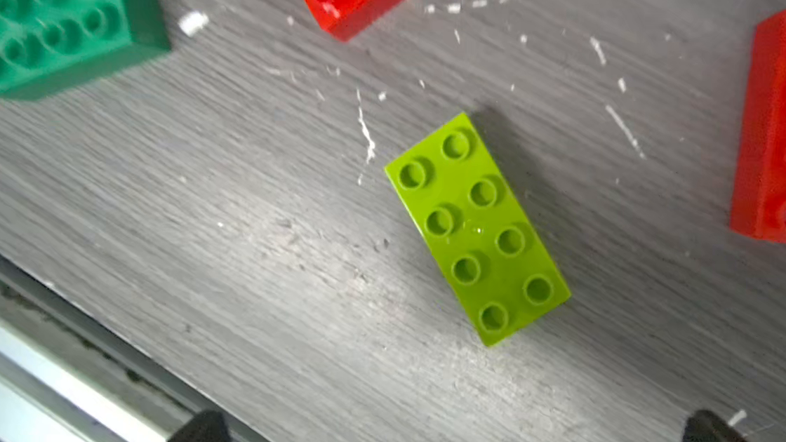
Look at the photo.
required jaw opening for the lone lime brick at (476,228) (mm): 31
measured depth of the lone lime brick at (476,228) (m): 0.147
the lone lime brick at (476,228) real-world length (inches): 2.5
